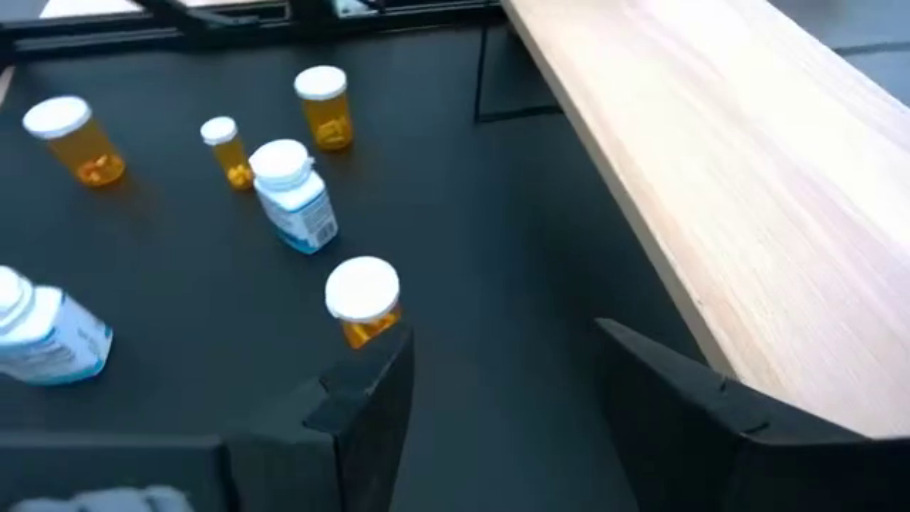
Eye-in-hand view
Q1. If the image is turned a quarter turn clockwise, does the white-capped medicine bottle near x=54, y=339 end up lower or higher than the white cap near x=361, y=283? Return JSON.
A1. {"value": "higher"}

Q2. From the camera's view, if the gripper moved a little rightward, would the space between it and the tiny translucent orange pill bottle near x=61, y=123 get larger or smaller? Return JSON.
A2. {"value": "larger"}

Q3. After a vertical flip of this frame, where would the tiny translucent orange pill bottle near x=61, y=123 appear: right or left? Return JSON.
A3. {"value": "left"}

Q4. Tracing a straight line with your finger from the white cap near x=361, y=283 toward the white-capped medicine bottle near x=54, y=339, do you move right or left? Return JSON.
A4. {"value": "left"}

